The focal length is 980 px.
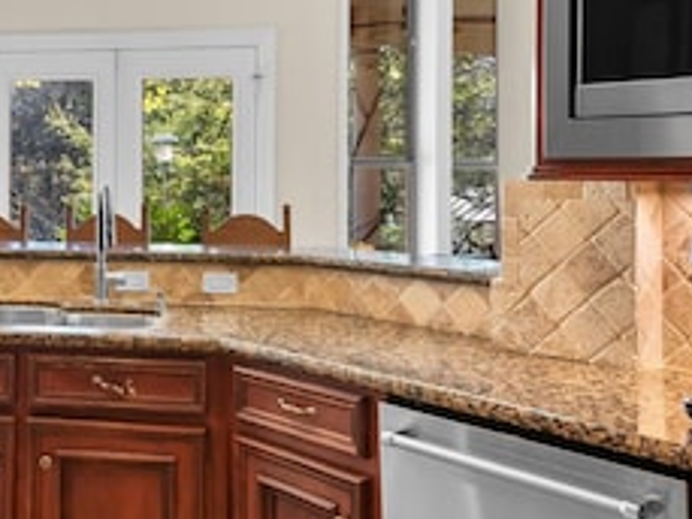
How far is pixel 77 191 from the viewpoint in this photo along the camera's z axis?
17.2 feet

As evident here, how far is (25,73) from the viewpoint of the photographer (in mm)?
5119

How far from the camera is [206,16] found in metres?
5.15

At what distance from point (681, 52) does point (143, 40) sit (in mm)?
3665

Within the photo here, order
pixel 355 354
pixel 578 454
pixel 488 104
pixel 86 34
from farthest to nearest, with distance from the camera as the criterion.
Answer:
pixel 488 104, pixel 86 34, pixel 355 354, pixel 578 454

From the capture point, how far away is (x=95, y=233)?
10.9ft

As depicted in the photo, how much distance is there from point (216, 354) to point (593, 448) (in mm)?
1004

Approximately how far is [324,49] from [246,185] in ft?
2.73

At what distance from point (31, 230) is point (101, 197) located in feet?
7.82

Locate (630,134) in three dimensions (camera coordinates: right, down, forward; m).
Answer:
(0.52, -0.24, 2.03)

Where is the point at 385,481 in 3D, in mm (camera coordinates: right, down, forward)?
(66, 466, 2206)

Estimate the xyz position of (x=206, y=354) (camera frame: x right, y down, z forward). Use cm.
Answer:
(-36, 25, 256)

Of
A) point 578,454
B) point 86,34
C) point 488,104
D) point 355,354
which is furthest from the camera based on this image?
point 488,104

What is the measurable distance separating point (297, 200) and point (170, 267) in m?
2.18

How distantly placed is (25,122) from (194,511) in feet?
10.6

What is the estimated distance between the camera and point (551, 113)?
7.00 feet

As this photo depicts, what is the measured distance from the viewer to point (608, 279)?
246cm

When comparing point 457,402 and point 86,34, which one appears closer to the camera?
point 457,402

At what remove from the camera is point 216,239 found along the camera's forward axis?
351 centimetres

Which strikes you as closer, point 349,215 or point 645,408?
point 645,408

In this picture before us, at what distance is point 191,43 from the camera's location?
5158mm

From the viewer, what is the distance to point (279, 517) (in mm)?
2488

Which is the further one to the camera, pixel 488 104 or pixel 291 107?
pixel 488 104
